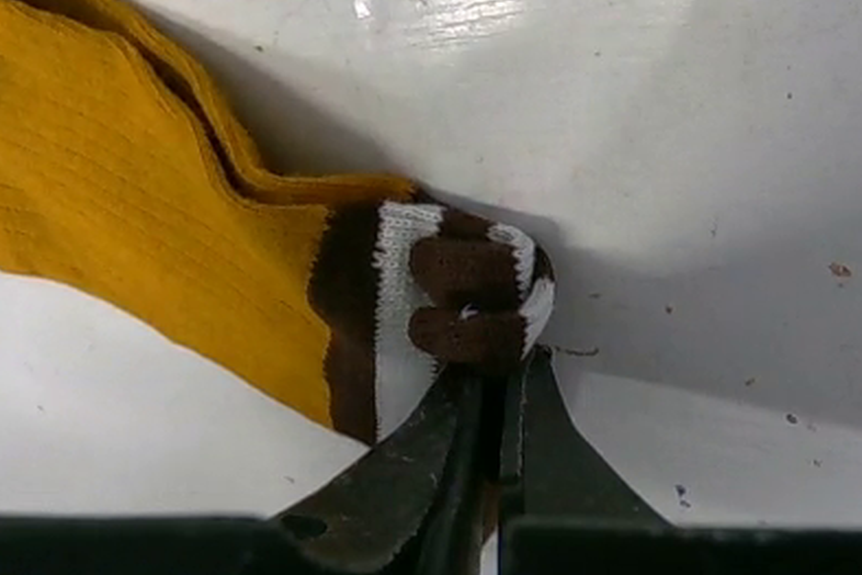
right shift needed to reach the sock?
Answer:
no
how far do I still have to push forward to be even with the sock
Answer in cm. Tell me briefly.
Answer:
Something like 4.6 centimetres.
